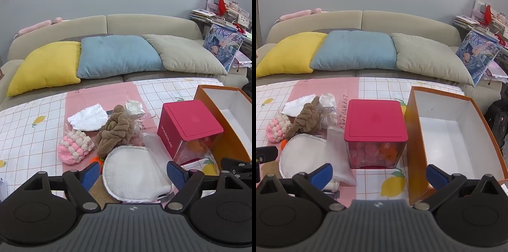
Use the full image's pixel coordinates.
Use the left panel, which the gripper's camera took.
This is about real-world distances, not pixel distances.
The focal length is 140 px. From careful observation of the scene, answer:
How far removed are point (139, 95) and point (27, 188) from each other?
20.55 inches

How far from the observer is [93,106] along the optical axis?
483 millimetres

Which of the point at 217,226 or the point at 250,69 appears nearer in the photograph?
the point at 217,226

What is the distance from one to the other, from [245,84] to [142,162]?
1.105 m

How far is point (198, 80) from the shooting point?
0.626 metres

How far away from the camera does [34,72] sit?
0.565 m

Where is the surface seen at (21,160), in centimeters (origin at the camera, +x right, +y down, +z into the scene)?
(-32.7, 10.5, 35.4)

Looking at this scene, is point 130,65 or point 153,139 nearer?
point 153,139

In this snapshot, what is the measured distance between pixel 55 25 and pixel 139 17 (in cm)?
74.7

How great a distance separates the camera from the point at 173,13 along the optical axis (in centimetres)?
113.6

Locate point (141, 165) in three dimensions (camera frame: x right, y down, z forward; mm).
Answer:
(33, 86, 301)

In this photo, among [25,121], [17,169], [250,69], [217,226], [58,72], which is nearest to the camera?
[217,226]

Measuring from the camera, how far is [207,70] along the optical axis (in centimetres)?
66.7

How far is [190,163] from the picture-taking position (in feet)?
1.146

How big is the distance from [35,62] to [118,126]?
645 mm

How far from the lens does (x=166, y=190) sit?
27.8cm

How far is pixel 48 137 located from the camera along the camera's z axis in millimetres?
418
